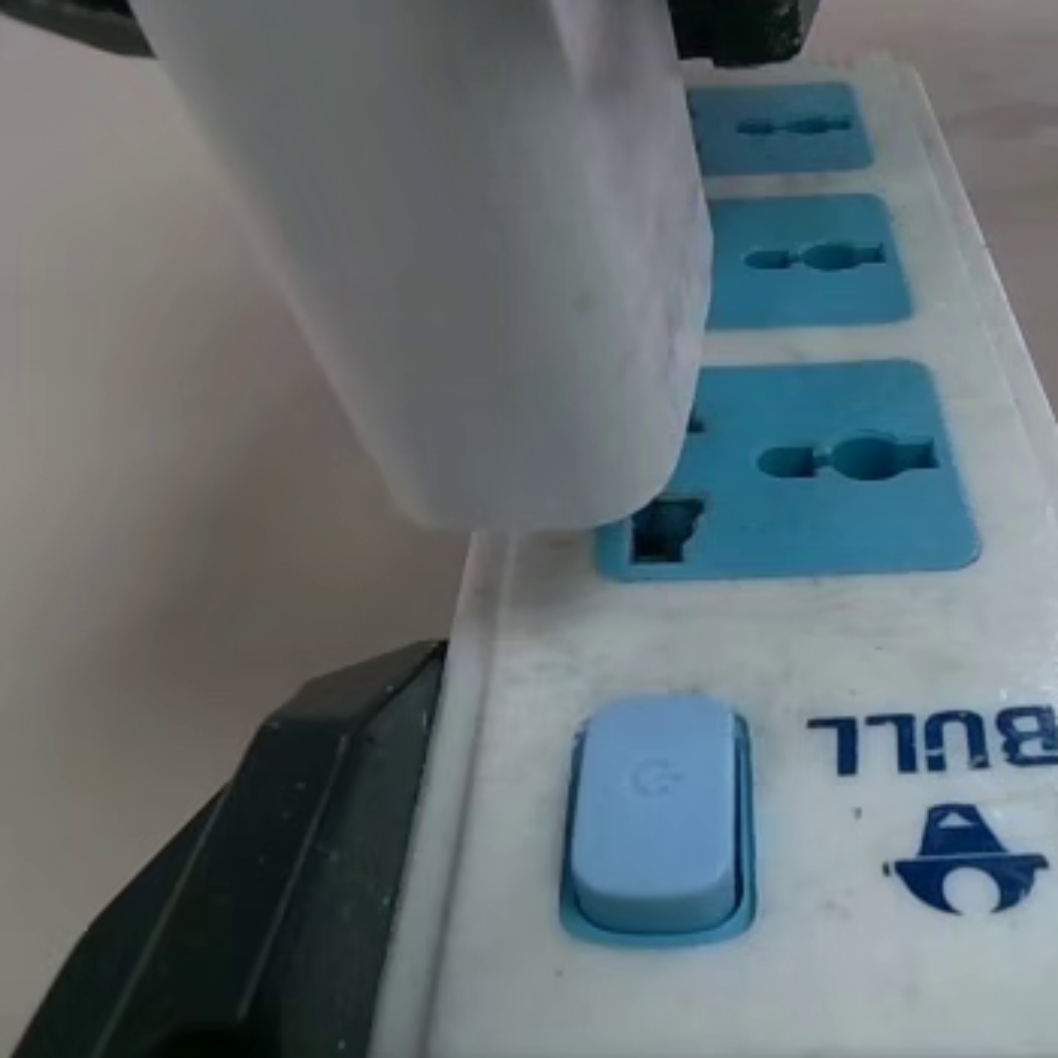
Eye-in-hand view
(1) which direction does the blue switch need to be dragged to reach the strip, right or left?
(A) left (B) right
Solution: B
(2) Direction check: does moving the charger to the blue switch mean going left or right in the image?
(A) right (B) left
Solution: A
(3) Which vertical direction in the frame gets the charger over to the strip?
(A) down (B) up
Solution: A
(4) Which way, up or down in the image, would the blue switch have to slide to end up at the charger?
(A) up (B) down
Solution: A
(5) Would a finger opening of 0.9 inches be wide enough for the blue switch?
(A) Yes (B) No
Solution: A
